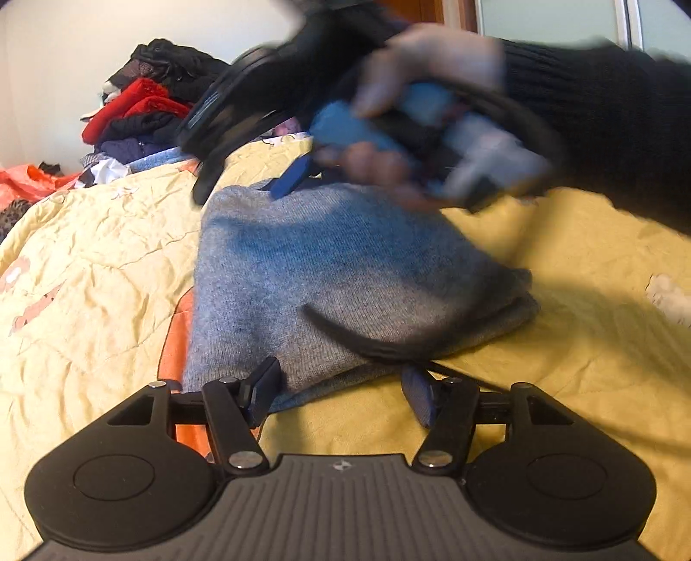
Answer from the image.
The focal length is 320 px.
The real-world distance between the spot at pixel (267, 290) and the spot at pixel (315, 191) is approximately 115 mm.
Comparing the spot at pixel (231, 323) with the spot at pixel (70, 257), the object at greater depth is the spot at pixel (70, 257).
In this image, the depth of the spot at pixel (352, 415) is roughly 147 mm.
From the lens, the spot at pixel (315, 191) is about 260 mm away.
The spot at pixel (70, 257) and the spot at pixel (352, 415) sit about 422 mm from each other.
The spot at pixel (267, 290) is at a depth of 181 mm.
